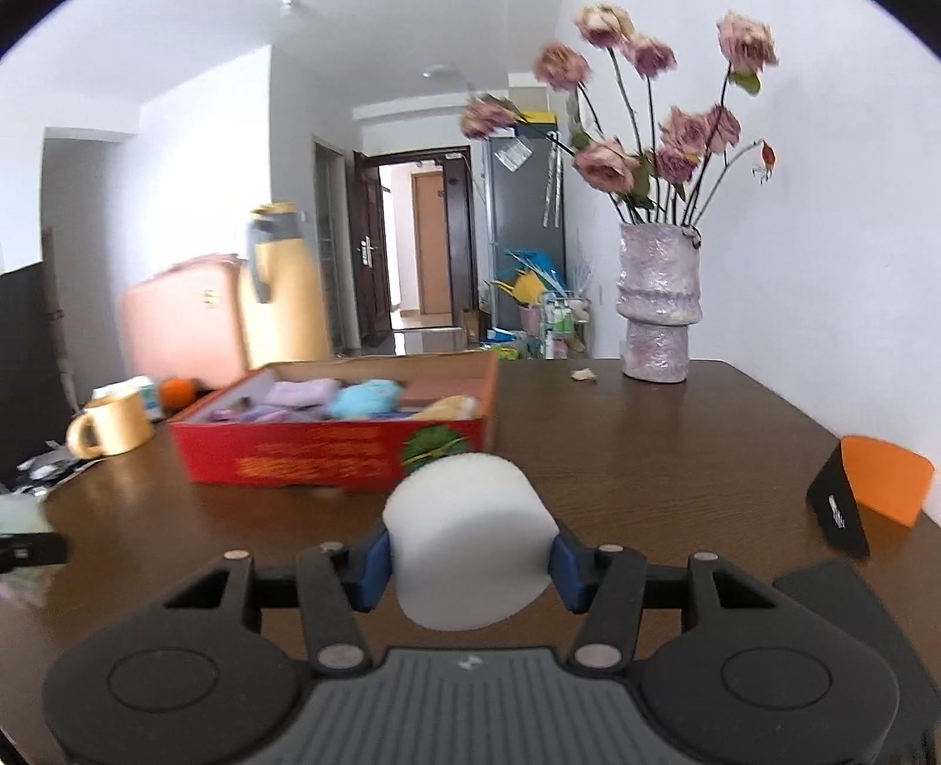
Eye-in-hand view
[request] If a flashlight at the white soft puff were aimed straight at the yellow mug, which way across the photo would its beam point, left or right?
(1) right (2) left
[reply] 2
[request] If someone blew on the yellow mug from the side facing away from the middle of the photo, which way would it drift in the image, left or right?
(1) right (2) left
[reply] 1
